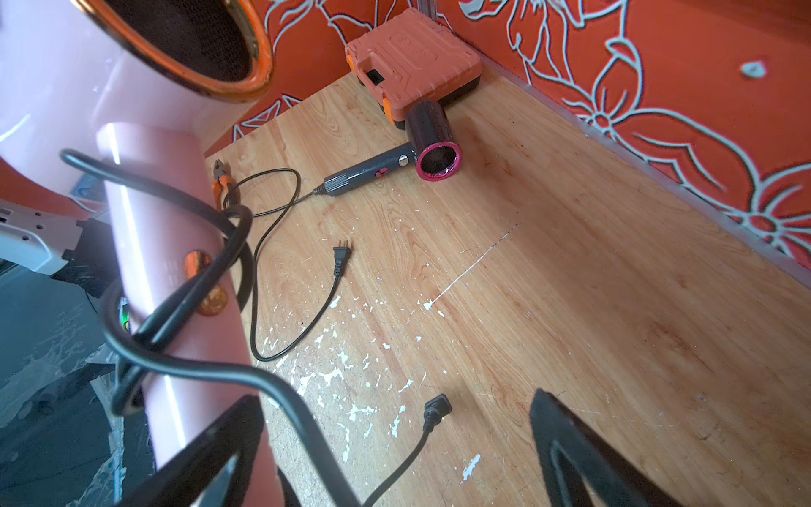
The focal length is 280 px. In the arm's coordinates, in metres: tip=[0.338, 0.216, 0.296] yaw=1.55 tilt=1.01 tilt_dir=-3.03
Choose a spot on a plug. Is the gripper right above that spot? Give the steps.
Plug: pixel (437, 407)
Spot straight below the gripper: (443, 421)
Offset right in the picture ≈ -0.005 m
Offset up in the picture ≈ 0.013 m
Picture right, in the arm's axes = (cos(yaw), sin(yaw)) = (cos(1.55), sin(1.55)) = (0.021, 1.000)
Picture up, in the arm's axes = (-sin(yaw), cos(yaw)) = (-1.000, 0.021)
Move = offset right · picture right + offset up · picture up = -0.005 · (0.021, 1.000) + 0.013 · (-1.000, 0.021) = (-0.013, -0.005) m
New position = tip + move = (0.338, 0.216) + (-0.013, -0.005) = (0.325, 0.211) m
Length of the move = √((-0.013)² + (-0.005)²) = 0.014 m
Lined up (within 0.02 m)? 0.014 < 0.02, so yes
